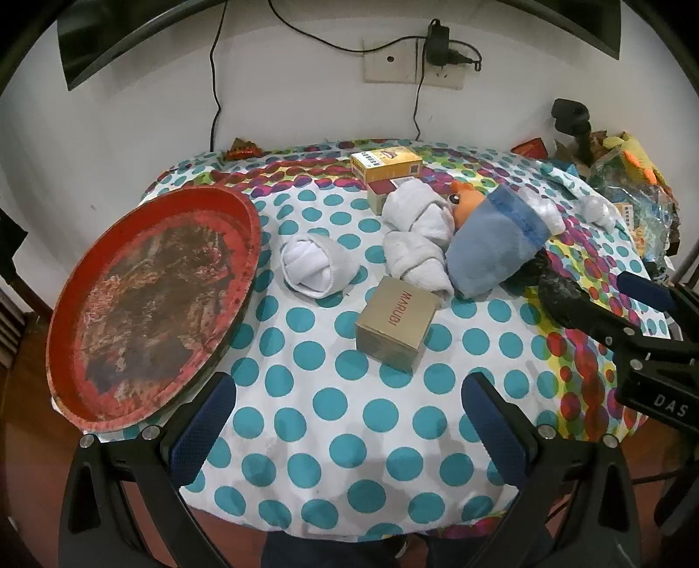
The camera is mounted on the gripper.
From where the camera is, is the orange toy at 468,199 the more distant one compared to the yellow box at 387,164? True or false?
false
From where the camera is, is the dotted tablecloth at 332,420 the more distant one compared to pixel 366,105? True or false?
false
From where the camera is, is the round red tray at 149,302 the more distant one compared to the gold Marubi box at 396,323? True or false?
true
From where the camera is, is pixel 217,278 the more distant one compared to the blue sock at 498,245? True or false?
true
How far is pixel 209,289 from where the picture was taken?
about 24.7 cm
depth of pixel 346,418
about 17.4 cm
